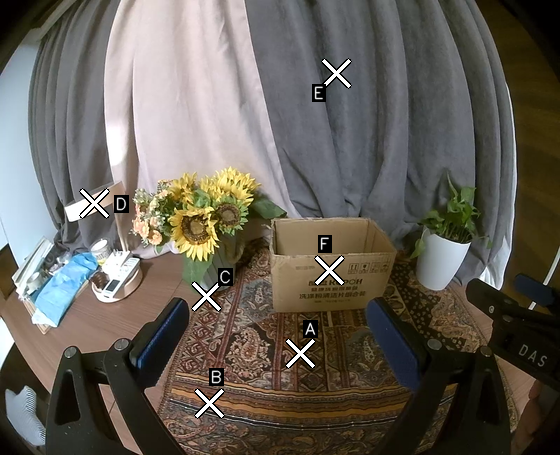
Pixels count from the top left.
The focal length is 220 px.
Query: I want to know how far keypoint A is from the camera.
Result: Seen from the camera, keypoint A lies at a depth of 34.8cm.
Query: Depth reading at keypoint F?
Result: In this image, the depth of keypoint F is roughly 36.9cm.
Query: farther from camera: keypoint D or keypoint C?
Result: Seen from the camera, of keypoint D and keypoint C the further one is keypoint C.
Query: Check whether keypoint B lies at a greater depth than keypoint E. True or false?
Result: False
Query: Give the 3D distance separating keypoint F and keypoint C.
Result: Between keypoint F and keypoint C, the distance is 29.8cm.
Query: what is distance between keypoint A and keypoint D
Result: Keypoint A and keypoint D sit about 52.6cm from each other.
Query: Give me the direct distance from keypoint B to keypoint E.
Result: The Euclidean distance from keypoint B to keypoint E measures 67.3cm.
